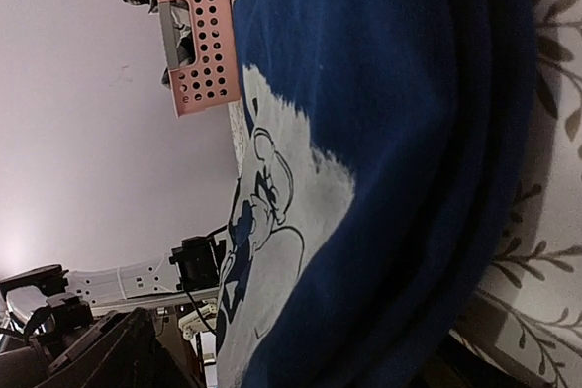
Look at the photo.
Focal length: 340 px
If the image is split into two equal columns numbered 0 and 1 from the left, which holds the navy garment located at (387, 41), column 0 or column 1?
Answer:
column 1
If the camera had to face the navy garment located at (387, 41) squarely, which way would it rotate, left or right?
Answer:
right
